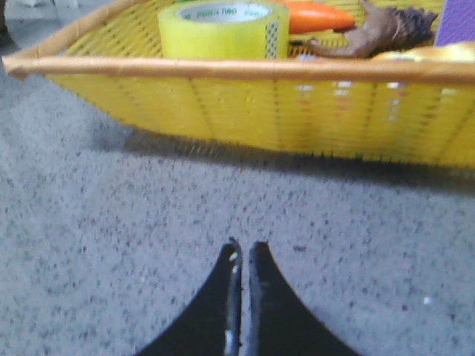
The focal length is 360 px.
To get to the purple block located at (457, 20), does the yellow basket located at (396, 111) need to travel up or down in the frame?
up
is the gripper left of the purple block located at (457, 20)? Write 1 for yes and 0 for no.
1
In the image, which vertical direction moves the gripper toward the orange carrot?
up
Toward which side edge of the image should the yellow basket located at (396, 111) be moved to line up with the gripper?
left
